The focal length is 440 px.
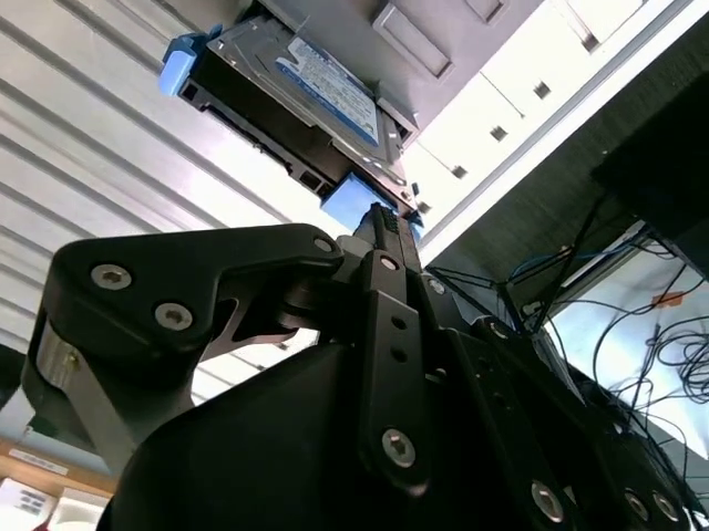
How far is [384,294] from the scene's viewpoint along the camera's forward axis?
0.100 meters

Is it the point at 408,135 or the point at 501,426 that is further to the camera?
the point at 408,135

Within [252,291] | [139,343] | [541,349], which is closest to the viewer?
[139,343]

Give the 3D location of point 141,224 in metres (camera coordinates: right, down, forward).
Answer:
(-0.175, -0.032, 0.361)

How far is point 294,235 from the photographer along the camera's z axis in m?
0.111

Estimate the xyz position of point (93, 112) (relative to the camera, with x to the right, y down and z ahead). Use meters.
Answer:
(-0.186, -0.108, 0.311)

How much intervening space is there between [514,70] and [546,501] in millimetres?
298

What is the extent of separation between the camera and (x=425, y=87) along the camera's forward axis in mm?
296

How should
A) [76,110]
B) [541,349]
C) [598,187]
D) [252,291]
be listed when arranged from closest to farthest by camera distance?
[252,291] → [76,110] → [541,349] → [598,187]

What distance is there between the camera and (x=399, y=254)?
0.134 meters

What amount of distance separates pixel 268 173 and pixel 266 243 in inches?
9.78

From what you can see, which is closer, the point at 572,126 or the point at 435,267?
the point at 572,126

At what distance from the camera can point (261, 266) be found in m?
0.096

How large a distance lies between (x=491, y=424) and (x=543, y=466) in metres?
0.010

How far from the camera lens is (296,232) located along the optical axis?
4.40 inches

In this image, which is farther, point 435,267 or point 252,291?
point 435,267

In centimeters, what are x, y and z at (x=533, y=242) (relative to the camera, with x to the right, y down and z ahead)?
(54.8, -6.2, 132.8)

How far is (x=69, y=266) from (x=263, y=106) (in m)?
0.107

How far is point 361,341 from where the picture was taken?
0.087m

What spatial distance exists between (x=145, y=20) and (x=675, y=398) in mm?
1860

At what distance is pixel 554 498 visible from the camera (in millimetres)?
66

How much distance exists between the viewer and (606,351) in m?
1.393

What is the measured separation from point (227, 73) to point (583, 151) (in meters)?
1.222
